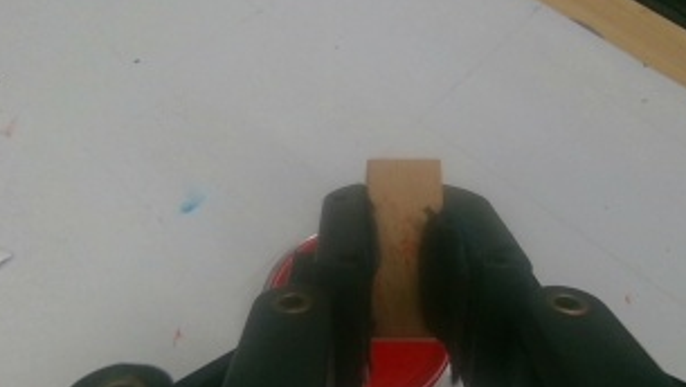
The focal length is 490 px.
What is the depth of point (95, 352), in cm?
18.5
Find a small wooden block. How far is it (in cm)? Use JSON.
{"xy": [403, 181], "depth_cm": 10.8}
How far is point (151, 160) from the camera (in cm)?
23.0
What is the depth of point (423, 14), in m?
0.312
